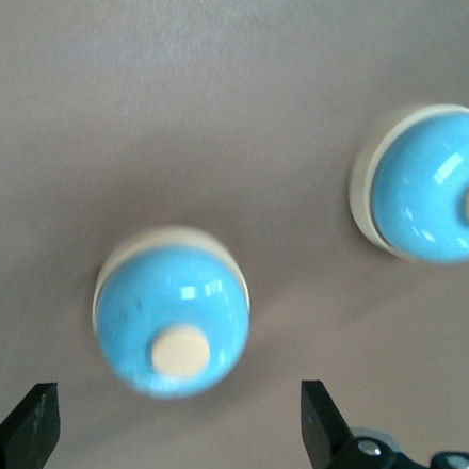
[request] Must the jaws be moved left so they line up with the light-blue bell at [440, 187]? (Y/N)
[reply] N
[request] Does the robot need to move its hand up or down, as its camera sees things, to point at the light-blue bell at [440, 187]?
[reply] up
